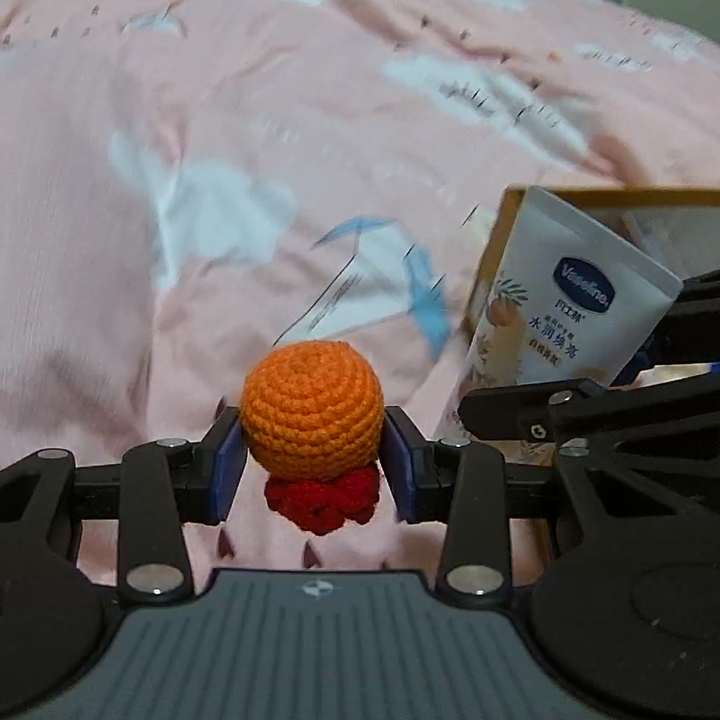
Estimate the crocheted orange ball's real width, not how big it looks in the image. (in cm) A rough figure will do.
4

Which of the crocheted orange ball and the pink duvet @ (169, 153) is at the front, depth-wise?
crocheted orange ball

